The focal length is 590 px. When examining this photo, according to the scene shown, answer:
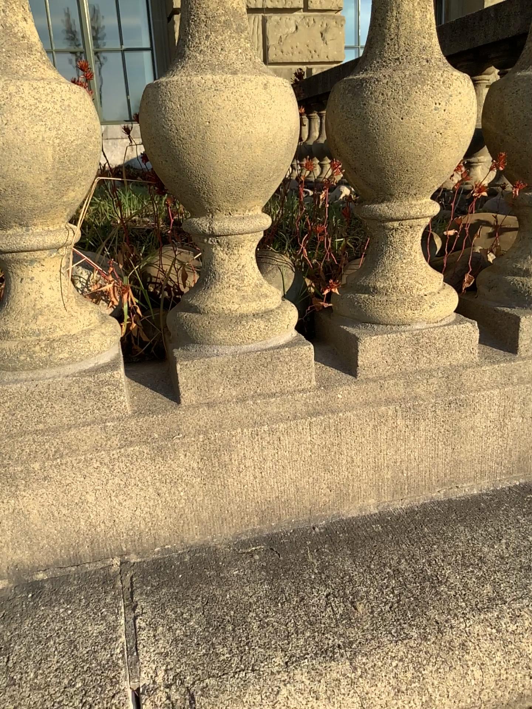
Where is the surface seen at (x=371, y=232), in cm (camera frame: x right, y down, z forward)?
(15, -17, 86)

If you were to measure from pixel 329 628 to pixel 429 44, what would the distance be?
741 mm

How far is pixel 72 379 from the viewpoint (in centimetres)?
74

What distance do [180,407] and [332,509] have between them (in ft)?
0.89

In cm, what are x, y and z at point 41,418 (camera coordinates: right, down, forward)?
(-28, 9, 73)

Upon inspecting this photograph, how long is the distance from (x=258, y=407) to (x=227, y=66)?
425 millimetres

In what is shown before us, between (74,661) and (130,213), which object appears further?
(130,213)

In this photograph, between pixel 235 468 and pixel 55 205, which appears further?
pixel 235 468

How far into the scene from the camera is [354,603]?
0.71 metres

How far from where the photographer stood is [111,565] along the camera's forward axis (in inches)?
30.2

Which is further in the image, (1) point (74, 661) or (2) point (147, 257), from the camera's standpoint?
(2) point (147, 257)

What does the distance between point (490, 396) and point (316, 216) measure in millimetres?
411

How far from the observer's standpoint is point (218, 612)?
71 centimetres

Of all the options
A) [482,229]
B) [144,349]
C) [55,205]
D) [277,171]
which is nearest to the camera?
[55,205]

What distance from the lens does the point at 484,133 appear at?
0.90m

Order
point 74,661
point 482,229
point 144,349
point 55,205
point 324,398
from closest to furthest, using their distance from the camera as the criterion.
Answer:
point 74,661
point 55,205
point 324,398
point 144,349
point 482,229

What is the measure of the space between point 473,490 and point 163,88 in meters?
0.72

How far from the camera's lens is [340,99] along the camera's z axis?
786 mm

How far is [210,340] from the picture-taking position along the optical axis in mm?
784

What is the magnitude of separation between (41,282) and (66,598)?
0.39 metres

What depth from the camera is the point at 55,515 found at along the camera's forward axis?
0.75 meters

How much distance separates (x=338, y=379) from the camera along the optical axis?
32.6 inches

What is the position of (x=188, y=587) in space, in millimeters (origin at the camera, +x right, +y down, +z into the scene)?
(-96, 302, 741)
